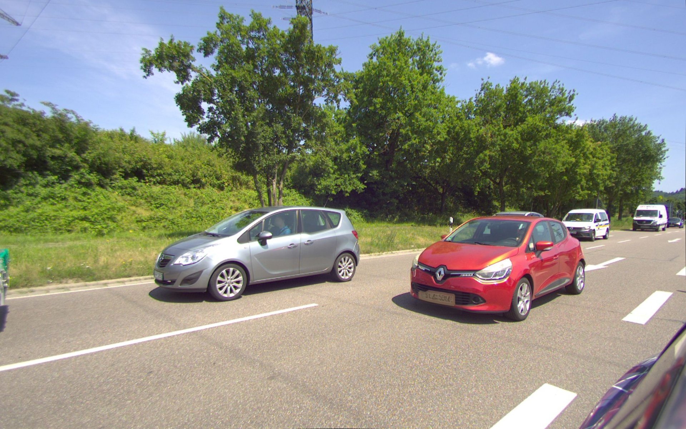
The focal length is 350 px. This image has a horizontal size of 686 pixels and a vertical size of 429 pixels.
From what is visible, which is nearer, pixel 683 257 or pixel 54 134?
pixel 683 257

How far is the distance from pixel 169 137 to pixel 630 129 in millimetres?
51077

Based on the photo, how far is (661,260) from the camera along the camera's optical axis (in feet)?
37.1

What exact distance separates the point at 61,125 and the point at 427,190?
1310 inches

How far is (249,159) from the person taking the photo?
38.7ft

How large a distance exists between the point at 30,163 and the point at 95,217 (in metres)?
5.32

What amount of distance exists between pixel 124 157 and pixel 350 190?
53.1 feet

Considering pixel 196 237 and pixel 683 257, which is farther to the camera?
pixel 683 257

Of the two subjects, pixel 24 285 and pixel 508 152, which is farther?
pixel 508 152

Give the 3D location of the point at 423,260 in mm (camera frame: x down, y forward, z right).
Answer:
(745, 5535, 1330)

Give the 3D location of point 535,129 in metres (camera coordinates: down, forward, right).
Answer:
(-5.14, 23.47, 13.04)

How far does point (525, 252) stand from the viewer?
206 inches

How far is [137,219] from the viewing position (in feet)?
52.2

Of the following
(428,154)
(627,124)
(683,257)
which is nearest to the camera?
(683,257)

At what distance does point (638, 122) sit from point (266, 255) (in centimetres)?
5459

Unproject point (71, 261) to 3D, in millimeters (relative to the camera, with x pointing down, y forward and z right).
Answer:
(1089, 7942, -5981)

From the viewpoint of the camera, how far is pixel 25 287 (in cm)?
660

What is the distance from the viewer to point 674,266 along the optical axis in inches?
395

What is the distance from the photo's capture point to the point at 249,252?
6.18m

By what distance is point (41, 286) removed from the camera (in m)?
6.70

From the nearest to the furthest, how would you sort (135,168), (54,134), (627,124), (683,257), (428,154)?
(683,257) < (54,134) < (135,168) < (428,154) < (627,124)

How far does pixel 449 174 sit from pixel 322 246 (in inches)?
996

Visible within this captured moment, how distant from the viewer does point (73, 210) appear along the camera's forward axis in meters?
15.1
